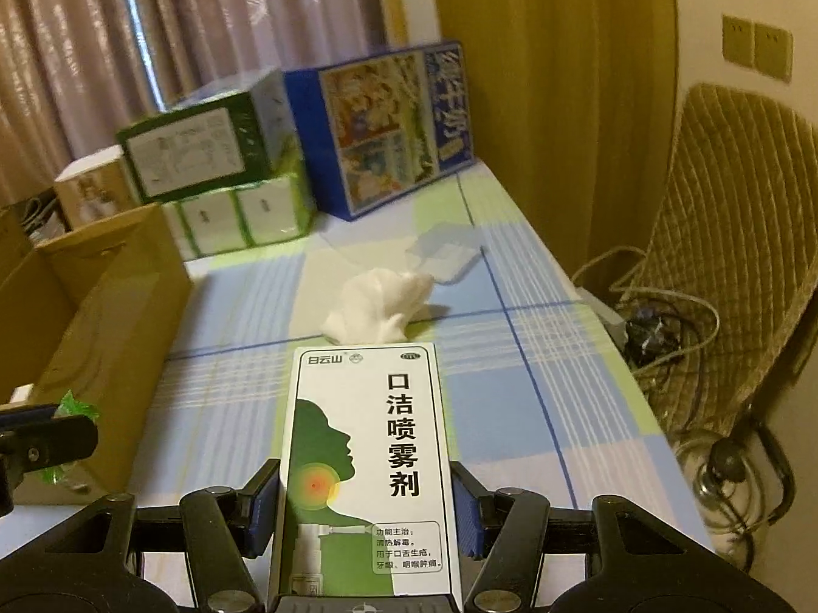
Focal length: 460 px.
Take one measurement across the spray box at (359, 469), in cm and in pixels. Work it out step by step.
Actual size ≈ 5.0 cm
Endpoints: (281, 464), (449, 475)
Apparent size = √((449 - 281)² + (475 - 464)²) = 168 px
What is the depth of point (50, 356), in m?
0.523
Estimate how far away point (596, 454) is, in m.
0.306
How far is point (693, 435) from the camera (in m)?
0.450
